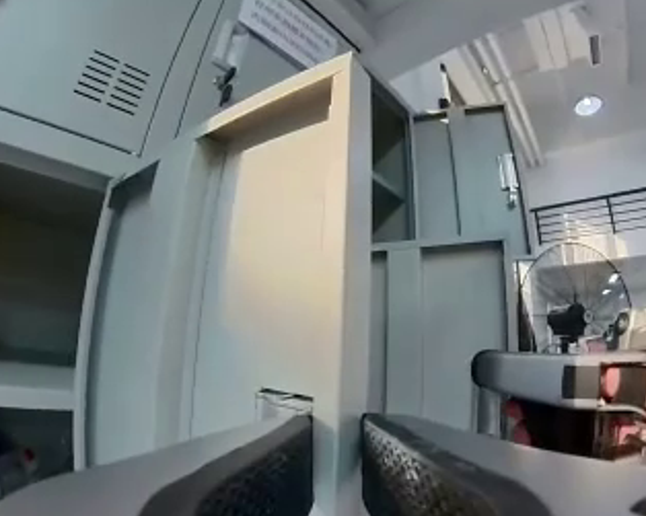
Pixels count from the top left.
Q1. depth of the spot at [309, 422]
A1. Depth: 10.4 cm.

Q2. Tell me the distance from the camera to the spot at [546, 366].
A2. I'd say 14.7 cm.

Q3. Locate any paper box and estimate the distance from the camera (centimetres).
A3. I can't spot any paper box.

